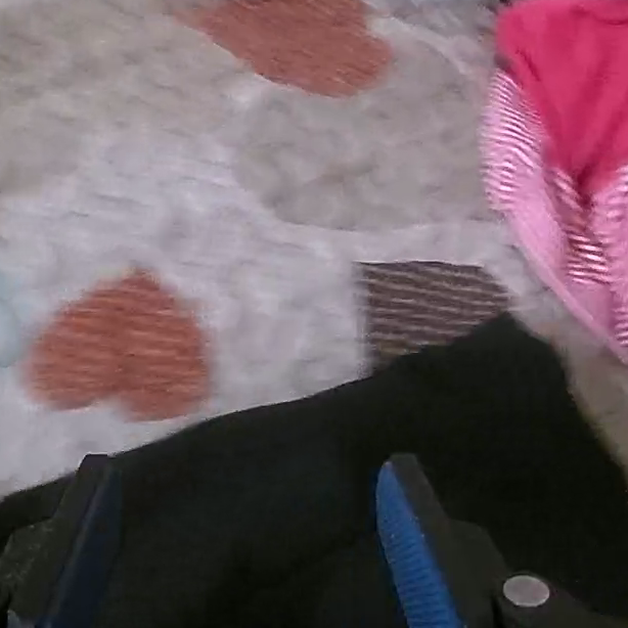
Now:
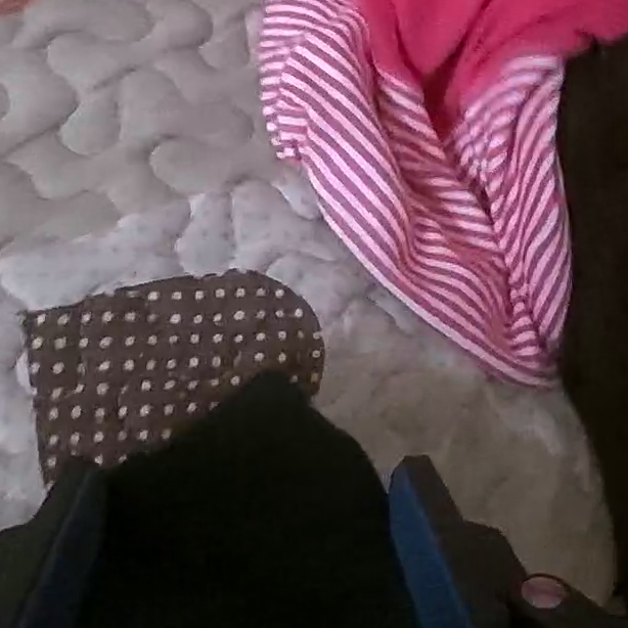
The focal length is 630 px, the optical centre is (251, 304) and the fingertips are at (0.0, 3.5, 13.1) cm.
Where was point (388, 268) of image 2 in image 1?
[553, 279]
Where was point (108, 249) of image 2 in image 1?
[407, 239]
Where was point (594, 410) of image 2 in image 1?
out of view
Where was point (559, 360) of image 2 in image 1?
out of view
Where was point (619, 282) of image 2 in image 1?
out of view
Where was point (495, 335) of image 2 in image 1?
[609, 329]
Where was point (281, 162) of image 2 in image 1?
[496, 211]
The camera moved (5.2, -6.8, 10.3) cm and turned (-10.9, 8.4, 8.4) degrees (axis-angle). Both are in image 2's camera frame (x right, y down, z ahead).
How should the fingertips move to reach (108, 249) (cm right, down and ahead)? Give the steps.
In image 1: (407, 239)
Lens distortion: small
Corrected for the turn = (407, 239) rotated by (10.9, -8.4, -8.4) degrees = (296, 101)
Shift in x = 296 - 108 = 188 px
Pixels from centre = 296 - 251 = 45 px
Depth = (focal length × move right - pixels from centre × move ahead) / shift = (630 × 5.2 - 45 × 10.3) / 188 = (3276 - 463.5) / 188 = 2812.5 / 188 = 15.0 cm
Right of the camera = (x - centre x) × depth / focal length = (108 - 251) × 15.0 / 630 = -3.4 cm
Down from the camera = (y - centre y) × depth / focal length = (249 - 304) × 15.0 / 630 = -1.3 cm
Offset = (right, down, depth) - fingertips = (-3.4, -1.3, 15.0) - (0.0, 3.5, 13.1) = (-3.4, -4.8, 1.9) cm
If I closed now, would that point be between the fingertips? no
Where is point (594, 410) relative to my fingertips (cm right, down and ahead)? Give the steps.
In image 1: out of view, so can't triangulate
Estimated depth ≈ 16.3 cm
Right of the camera ≈ 10.1 cm
Down from the camera ≈ 3.1 cm
Offset = (right, down, depth) - fingertips = (10.1, 3.1, 16.3) - (0.0, 3.5, 13.1) = (10.1, -0.4, 3.2) cm
If I closed now, would that point be between the fingertips? no
